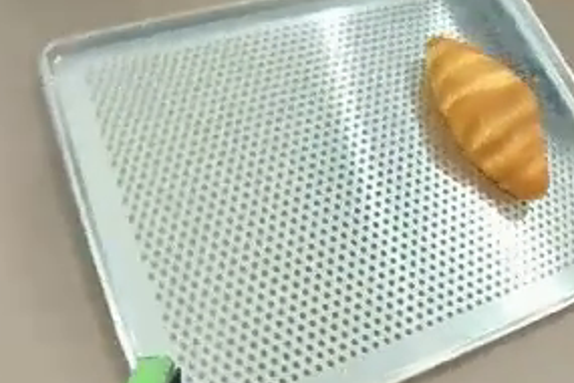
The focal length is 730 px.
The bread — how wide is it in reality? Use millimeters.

67 mm

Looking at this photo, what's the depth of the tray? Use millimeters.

484 mm

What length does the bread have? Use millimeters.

139 mm

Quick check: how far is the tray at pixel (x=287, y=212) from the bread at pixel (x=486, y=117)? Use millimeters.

156 mm

